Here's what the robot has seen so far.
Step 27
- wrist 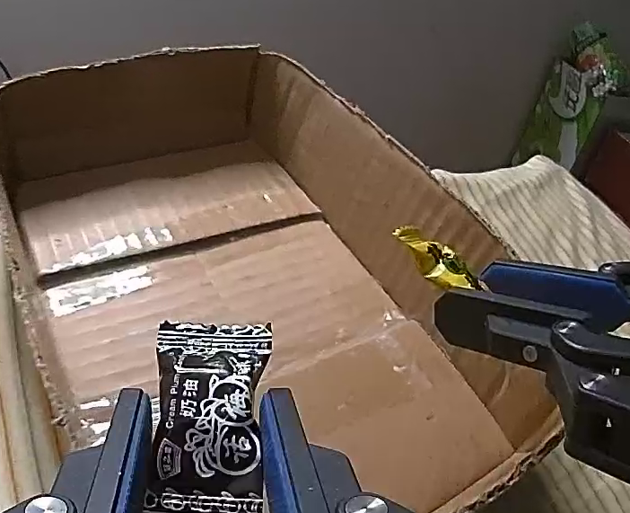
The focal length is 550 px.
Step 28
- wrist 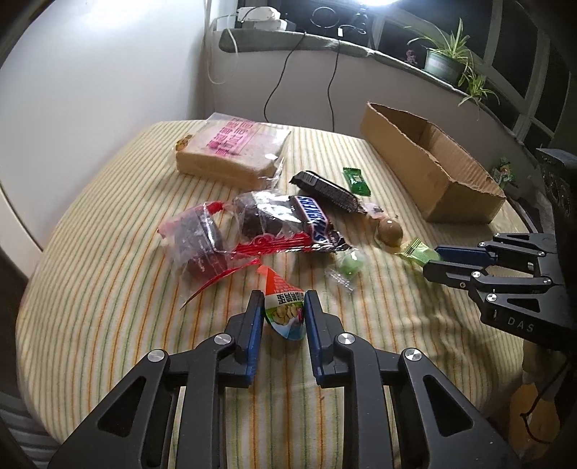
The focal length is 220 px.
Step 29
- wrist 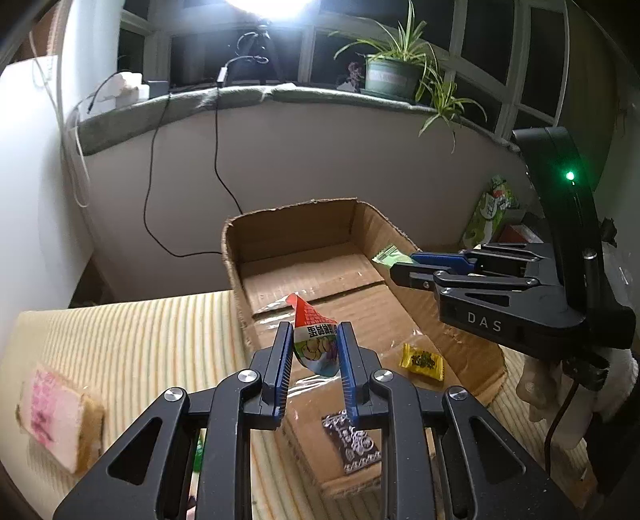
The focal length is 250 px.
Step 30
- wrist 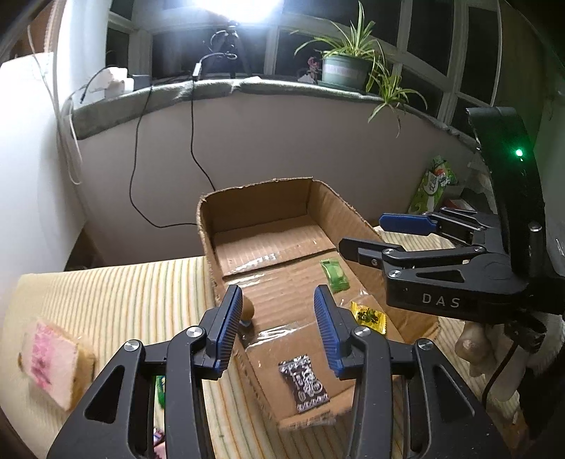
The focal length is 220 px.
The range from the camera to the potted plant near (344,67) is 43.6 cm.
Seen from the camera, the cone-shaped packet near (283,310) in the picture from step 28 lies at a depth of 10.3 cm.
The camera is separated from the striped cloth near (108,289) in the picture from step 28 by 12.5 cm.
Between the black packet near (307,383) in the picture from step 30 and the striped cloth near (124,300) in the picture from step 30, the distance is 21.3 cm.
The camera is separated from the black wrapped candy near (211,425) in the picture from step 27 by 11.6 cm.
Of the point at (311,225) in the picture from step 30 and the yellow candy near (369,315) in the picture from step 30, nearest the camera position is the yellow candy near (369,315) in the picture from step 30.
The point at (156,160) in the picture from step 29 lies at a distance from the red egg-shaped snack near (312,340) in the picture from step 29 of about 48.0 cm.
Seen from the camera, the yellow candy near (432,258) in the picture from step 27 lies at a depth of 18.0 cm.
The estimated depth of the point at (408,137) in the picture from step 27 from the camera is 77.9 cm.
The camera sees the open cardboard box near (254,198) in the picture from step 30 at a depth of 28.7 cm.
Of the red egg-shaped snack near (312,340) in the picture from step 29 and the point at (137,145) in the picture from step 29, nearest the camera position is the red egg-shaped snack near (312,340) in the picture from step 29.
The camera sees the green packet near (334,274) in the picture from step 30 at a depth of 25.0 cm.
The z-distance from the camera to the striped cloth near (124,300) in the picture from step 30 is 19.6 cm.
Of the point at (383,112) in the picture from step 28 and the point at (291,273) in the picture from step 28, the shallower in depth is the point at (291,273) in the picture from step 28.
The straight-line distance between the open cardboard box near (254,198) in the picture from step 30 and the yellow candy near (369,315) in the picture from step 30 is 20.2 cm.
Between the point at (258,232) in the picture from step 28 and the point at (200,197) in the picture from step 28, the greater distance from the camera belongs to the point at (200,197) in the picture from step 28.
